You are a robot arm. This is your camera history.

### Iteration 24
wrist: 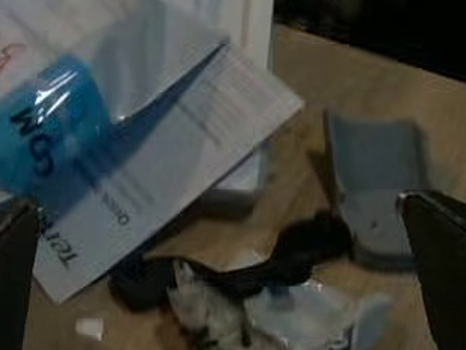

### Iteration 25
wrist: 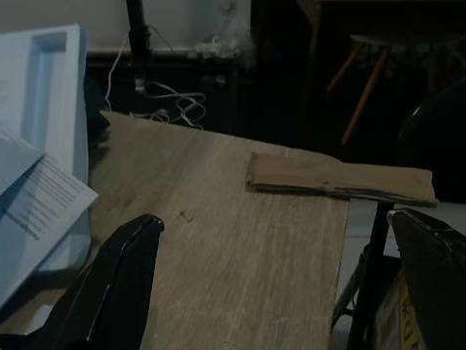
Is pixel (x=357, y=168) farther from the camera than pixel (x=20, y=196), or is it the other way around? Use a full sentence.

Ranking pixel (x=357, y=168) and pixel (x=20, y=196) by depth, the farther comes out as pixel (x=357, y=168).

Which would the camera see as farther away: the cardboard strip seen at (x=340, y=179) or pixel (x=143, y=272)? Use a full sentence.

Looking at the cardboard strip seen at (x=340, y=179) and pixel (x=143, y=272), the one further back is the cardboard strip seen at (x=340, y=179).

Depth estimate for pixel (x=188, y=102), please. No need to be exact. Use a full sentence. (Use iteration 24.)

The camera is separated from pixel (x=188, y=102) by 28 centimetres.

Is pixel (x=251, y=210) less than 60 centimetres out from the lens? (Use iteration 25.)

Yes

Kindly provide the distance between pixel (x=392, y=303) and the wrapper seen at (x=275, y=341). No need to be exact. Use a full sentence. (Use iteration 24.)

The estimated distance from the wrapper seen at (x=275, y=341) to pixel (x=392, y=303) is 7 centimetres.

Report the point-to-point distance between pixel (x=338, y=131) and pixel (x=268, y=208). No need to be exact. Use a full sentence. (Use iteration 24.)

The direct distance between pixel (x=338, y=131) and pixel (x=268, y=208) works out to 5 centimetres.

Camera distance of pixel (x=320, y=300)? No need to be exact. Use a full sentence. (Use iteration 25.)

The camera is separated from pixel (x=320, y=300) by 24 centimetres.

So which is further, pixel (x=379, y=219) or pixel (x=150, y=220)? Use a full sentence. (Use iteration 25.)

Ranking pixel (x=379, y=219) and pixel (x=150, y=220) by depth, the farther comes out as pixel (x=379, y=219).

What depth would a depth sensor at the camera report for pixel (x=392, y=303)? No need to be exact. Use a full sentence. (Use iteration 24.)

Looking through the camera, pixel (x=392, y=303) is about 26 centimetres away.

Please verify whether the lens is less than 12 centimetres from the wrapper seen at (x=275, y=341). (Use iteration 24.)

No

